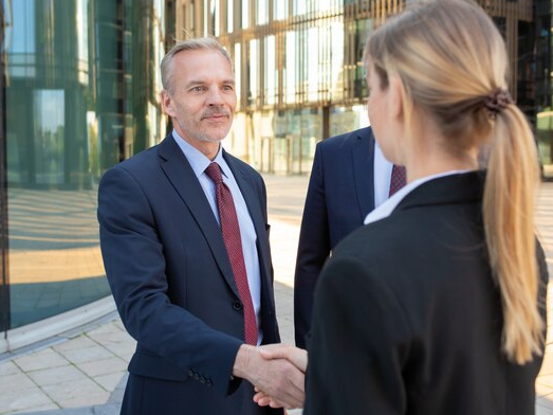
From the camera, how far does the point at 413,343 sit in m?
1.03

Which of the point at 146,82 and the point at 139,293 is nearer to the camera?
the point at 139,293

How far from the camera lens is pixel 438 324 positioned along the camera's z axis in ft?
3.46

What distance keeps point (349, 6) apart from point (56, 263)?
33511 mm

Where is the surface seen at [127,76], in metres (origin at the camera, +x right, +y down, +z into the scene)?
(-1.75, -1.54, 8.07)

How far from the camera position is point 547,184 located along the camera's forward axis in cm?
3009

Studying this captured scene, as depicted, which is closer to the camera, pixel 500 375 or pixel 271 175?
pixel 500 375

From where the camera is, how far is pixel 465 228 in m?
1.13

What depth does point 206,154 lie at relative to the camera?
7.86 ft

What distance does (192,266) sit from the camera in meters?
2.13

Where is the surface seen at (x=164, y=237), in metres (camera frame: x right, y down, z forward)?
(-0.34, 0.09, 2.11)

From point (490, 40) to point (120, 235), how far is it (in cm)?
126

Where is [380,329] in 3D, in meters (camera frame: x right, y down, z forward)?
(0.15, 0.18, 1.01)

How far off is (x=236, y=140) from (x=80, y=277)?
3977 centimetres

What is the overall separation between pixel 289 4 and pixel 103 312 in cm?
3599

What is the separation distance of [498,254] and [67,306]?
628 centimetres

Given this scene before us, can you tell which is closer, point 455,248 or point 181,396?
point 455,248

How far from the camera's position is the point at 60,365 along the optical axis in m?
5.35

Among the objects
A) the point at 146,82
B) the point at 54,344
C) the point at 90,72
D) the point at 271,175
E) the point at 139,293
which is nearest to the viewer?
the point at 139,293

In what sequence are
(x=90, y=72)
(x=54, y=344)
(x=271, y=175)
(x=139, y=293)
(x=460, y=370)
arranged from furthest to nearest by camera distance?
(x=271, y=175) → (x=90, y=72) → (x=54, y=344) → (x=139, y=293) → (x=460, y=370)

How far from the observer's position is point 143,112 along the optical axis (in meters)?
8.69

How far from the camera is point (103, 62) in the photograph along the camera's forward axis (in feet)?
24.8

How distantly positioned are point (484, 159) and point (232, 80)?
4.60 feet
